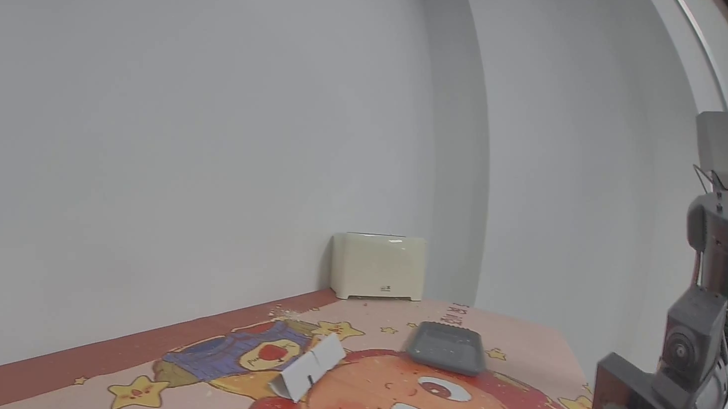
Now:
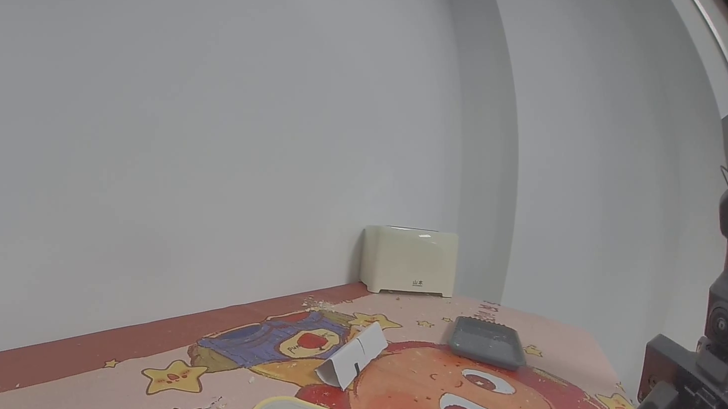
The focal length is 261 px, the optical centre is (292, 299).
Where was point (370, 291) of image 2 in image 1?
[339, 298]
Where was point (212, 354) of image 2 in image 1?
[175, 369]
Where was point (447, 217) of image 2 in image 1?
[420, 220]
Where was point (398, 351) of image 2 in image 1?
[356, 361]
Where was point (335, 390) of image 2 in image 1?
[288, 403]
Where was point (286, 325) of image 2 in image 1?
[250, 336]
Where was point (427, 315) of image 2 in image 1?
[392, 320]
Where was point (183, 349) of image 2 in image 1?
[148, 365]
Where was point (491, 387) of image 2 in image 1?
[447, 394]
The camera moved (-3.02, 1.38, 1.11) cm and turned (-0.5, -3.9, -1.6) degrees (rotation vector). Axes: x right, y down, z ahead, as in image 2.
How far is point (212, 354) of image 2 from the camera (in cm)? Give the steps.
Match in image 1: (175, 369)
Lens distortion: too large to triangulate
Depth by eye ≈ 28.6 cm
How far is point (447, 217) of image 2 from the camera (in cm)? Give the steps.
Match in image 1: (420, 220)
Lens distortion: too large to triangulate
Depth by eye ≈ 109.4 cm
